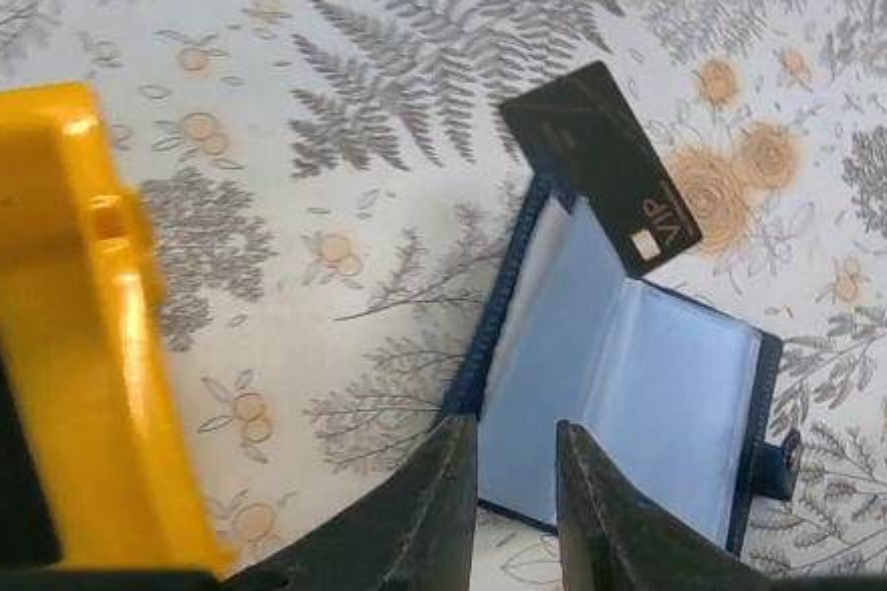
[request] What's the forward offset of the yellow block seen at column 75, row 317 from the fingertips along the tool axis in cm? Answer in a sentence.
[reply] For the fingertips to be even with the yellow block seen at column 75, row 317, the arm must advance 7.8 cm.
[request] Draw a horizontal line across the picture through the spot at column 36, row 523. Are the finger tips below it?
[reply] No.
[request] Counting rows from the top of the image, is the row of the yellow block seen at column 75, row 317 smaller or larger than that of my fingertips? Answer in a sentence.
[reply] The row number is smaller for the yellow block seen at column 75, row 317.
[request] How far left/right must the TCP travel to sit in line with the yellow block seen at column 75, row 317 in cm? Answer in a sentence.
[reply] The left-right offset of the yellow block seen at column 75, row 317 with respect to the end effector is 13.5 cm left.
